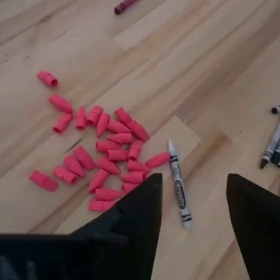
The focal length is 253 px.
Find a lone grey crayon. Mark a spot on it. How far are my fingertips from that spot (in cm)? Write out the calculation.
Where the fingertips would meet: at (196, 186), depth ≈ 11.0 cm
Lone grey crayon: at (178, 193), depth ≈ 25.6 cm
Forward = object depth − fingertip depth = 25.6 − 11.0 = 14.6 cm
Right of the fingertips ≈ -0.5 cm
Down from the fingertips ≈ 3.3 cm
Straight-line distance = √(forward² + right² + down²) = √(14.6² + (-0.5)² + 3.3²) = 15.0 cm
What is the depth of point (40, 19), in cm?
28.9
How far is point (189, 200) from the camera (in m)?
0.261
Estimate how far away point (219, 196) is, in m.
0.270
